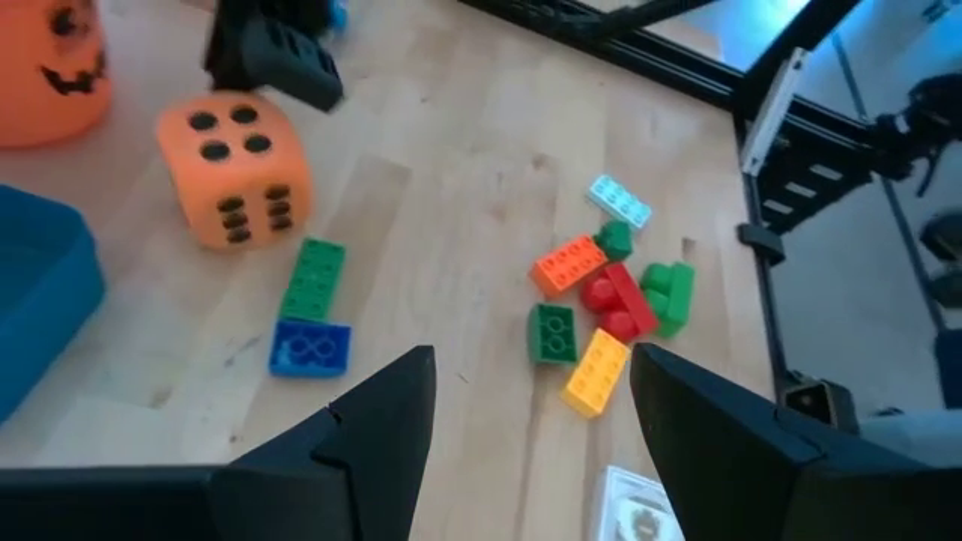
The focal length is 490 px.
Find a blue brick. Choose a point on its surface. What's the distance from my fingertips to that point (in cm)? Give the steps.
Where the fingertips would meet: at (530, 360), depth ≈ 11.0 cm
Blue brick: at (310, 349), depth ≈ 32.0 cm
Ahead = object depth − fingertip depth = 32.0 − 11.0 = 21.0 cm
Right of the fingertips ≈ -12.5 cm
Down from the fingertips ≈ 3.0 cm
Total distance = √(ahead² + right² + down²) = √(21.0² + (-12.5)² + 3.0²) = 24.6 cm
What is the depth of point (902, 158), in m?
0.67
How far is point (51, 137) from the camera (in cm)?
33.8
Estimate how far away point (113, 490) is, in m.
0.04
